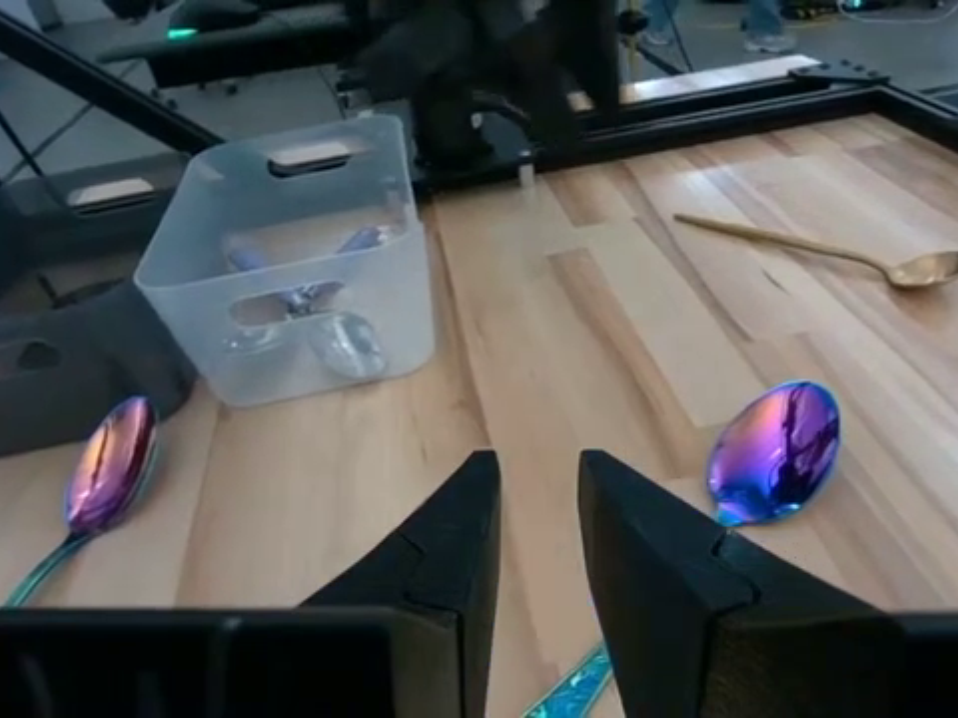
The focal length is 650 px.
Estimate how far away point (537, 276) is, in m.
0.42
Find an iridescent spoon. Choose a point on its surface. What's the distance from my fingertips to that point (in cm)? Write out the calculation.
Where the fingertips would meet: at (550, 472), depth ≈ 10.9 cm
Iridescent spoon: at (116, 465), depth ≈ 29.6 cm
Ahead = object depth - fingertip depth = 29.6 - 10.9 = 18.7 cm
Right of the fingertips ≈ -18.1 cm
Down from the fingertips ≈ 2.9 cm
Straight-line distance = √(ahead² + right² + down²) = √(18.7² + (-18.1)² + 2.9²) = 26.2 cm
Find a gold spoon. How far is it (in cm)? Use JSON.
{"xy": [937, 268], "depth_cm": 35.5}
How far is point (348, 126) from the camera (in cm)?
45.9
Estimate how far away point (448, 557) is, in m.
0.07
